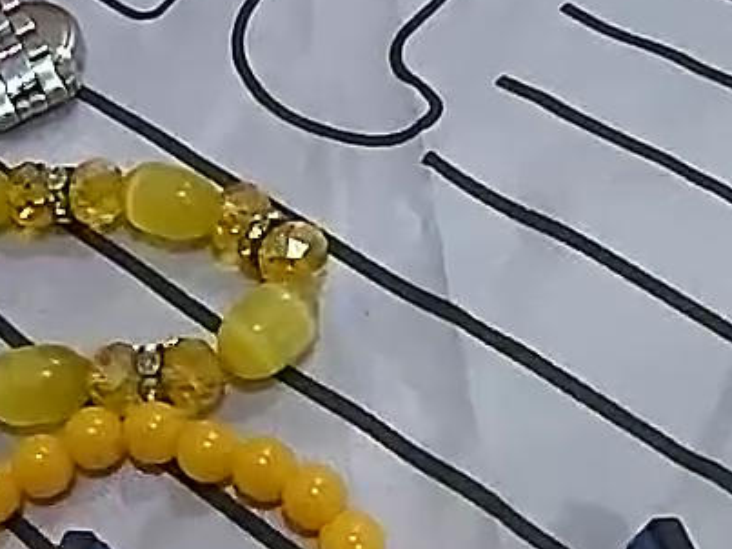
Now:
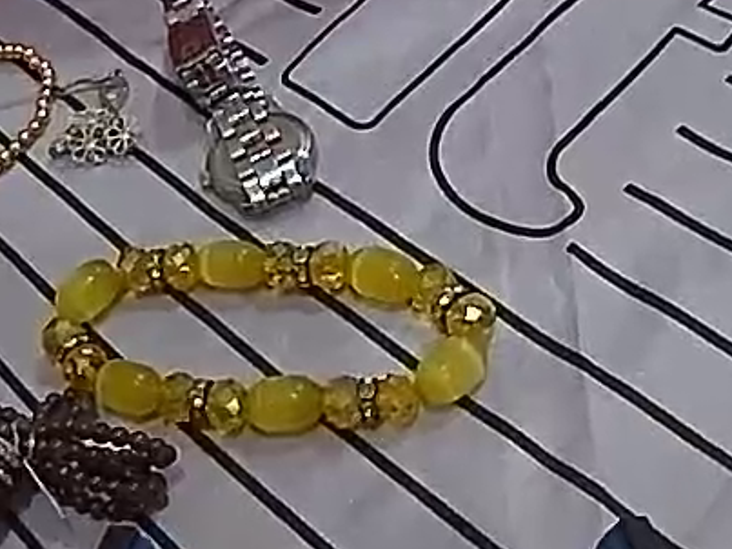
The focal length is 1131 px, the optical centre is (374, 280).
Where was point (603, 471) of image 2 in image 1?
[493, 467]
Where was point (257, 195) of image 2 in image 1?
[2, 106]
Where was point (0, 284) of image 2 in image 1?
out of view
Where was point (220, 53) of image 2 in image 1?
out of view
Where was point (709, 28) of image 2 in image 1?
out of view
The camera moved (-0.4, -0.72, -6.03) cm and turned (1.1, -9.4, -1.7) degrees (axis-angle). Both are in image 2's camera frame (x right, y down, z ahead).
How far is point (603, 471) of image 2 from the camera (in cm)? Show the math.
Same point in image 1: (493, 467)
Lens distortion: small
Without the rotation = (493, 467) rotated by (-1.1, 9.4, 1.7) degrees = (680, 502)
Disparity in x = 680 - 603 = 77 px
Pixels from centre = 680 - 374 = 306 px
Depth = (focal length * move right - pixels from centre * move ahead) / disparity = (1131 * (-0.4) - 306 * (-6.03)) / 77 = (-452.4 - (-1845.18)) / 77 = 1392.78 / 77 = 18.1 cm
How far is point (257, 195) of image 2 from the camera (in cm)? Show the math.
Same point in image 1: (2, 106)
Lens distortion: too large to triangulate
Depth by eye: about 23.1 cm
